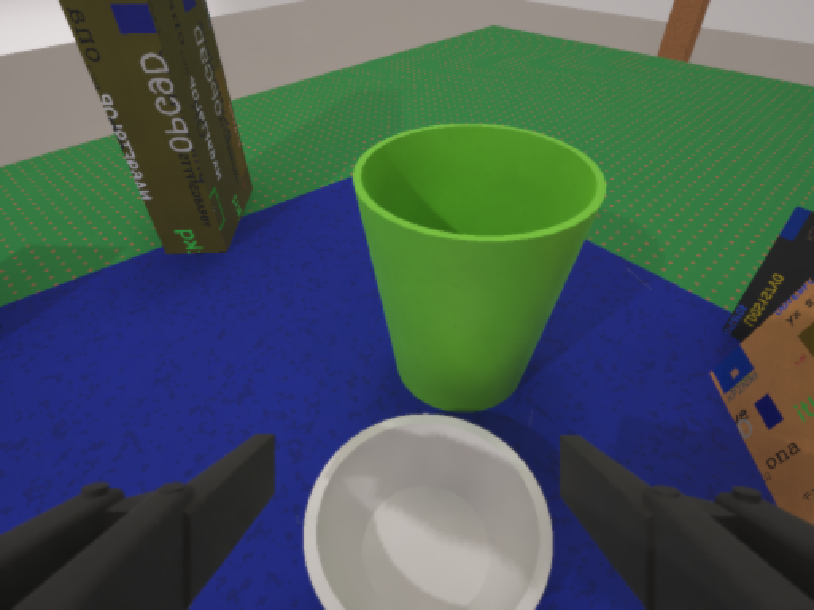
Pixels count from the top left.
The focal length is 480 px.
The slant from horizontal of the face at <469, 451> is 64°.
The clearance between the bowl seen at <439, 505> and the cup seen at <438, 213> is 0.019 m.
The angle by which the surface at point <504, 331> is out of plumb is 8°.
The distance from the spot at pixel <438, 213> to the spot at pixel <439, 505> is 0.130 m.
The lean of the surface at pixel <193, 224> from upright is 0°.
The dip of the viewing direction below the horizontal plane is 42°.
